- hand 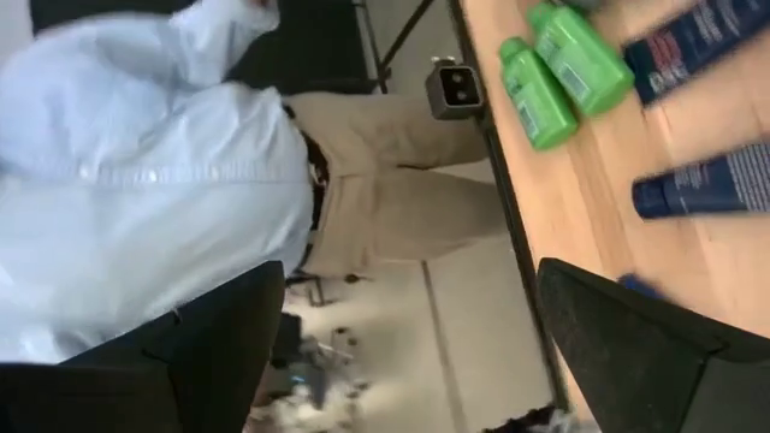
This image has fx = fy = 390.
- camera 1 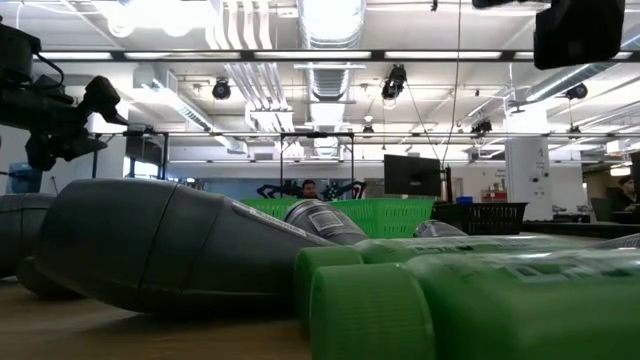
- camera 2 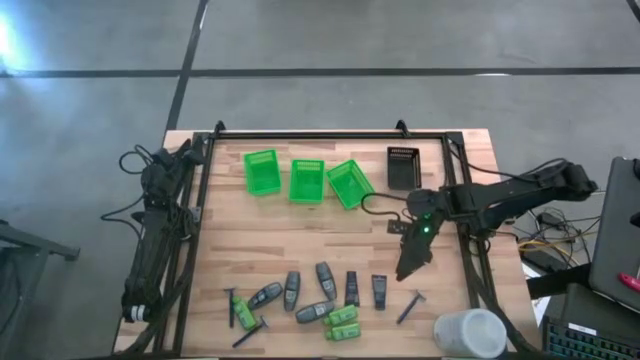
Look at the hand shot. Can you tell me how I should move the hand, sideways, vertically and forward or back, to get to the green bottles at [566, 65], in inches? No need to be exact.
5 inches to the right, 2 inches up, 8 inches forward

